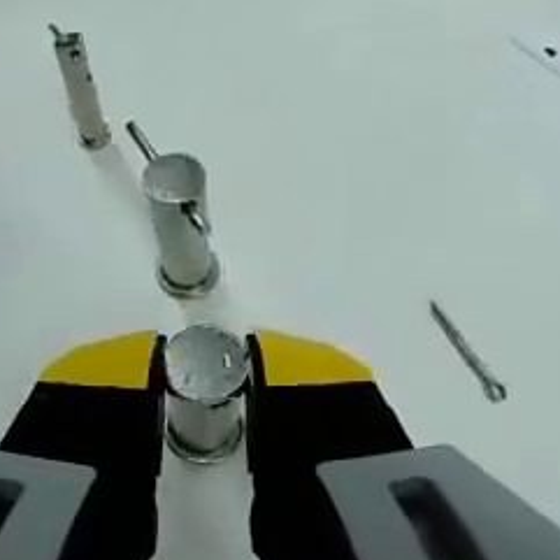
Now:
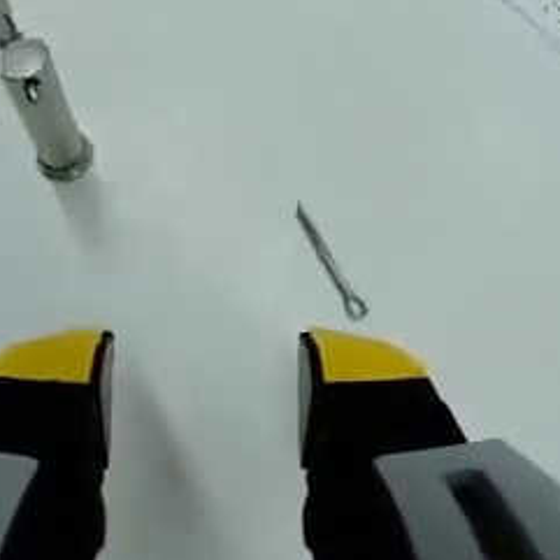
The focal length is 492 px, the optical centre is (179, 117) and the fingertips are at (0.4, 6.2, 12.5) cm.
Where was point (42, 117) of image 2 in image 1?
[185, 238]
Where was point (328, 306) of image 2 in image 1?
[465, 391]
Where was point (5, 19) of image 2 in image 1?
[99, 119]
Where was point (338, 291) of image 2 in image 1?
[476, 376]
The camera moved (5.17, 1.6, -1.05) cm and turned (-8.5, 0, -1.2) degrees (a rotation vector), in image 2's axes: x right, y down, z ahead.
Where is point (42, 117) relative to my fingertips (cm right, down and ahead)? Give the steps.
In image 1: (185, 238)
Lens distortion: small
With the camera's turn undone = (185, 238) rotated by (8.5, 0, 1.2) degrees = (183, 163)
Shift in x = 183 - 42 = 141 px
Pixels from centre = 183 - 179 = 4 px
Depth = (focal length * move right - pixels from centre * move ahead) / shift = (492 * 5.17 - 4 * (-1.05)) / 141 = (2543.64 - (-4.2)) / 141 = 2547.84 / 141 = 18.1 cm
Right of the camera = (x - centre x) * depth / focal length = (42 - 179) * 18.1 / 492 = -5.0 cm
Down from the camera = (y - centre y) * depth / focal length = (117 - 117) * 18.1 / 492 = 0.0 cm
From the fingertips = (right, down, depth) - fingertips = (-5.0, 0.0, 18.1) - (0.4, 6.2, 12.5) = (-5.4, -6.2, 5.6) cm
Between the fingers? no
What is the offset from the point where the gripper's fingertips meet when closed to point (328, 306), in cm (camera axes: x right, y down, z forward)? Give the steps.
In image 1: (465, 391)
Lens distortion: too large to triangulate
Estimated depth ~ 16.7 cm
Right of the camera ~ 5.6 cm
Down from the camera ~ 7.0 cm
From the fingertips = (right, down, depth) - fingertips = (5.6, 7.0, 16.7) - (0.4, 6.2, 12.5) = (5.2, 0.8, 4.2) cm
Between the fingers? no
